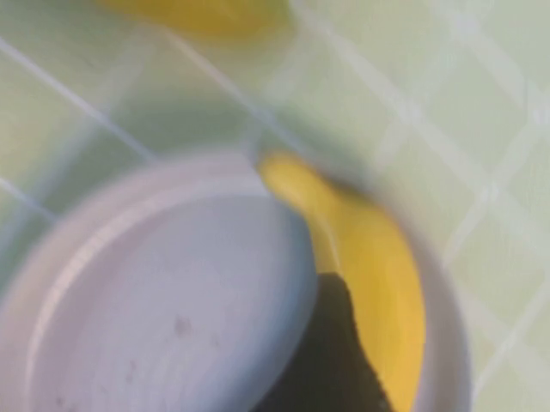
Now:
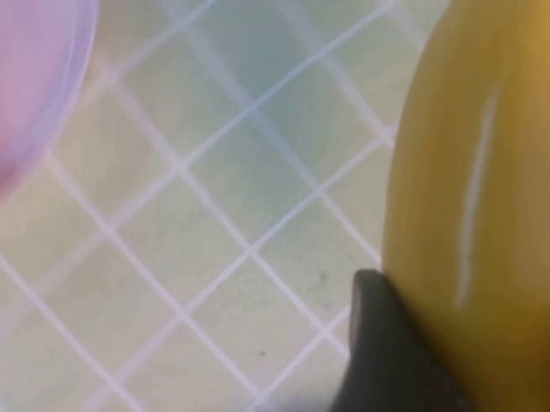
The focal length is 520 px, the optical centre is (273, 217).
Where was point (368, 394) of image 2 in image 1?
on the gripper
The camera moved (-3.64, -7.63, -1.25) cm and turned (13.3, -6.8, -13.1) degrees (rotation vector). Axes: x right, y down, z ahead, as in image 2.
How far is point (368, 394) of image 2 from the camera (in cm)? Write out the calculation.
Same point in image 1: it moves with the camera, so can't triangulate
Depth ≈ 6.8 cm
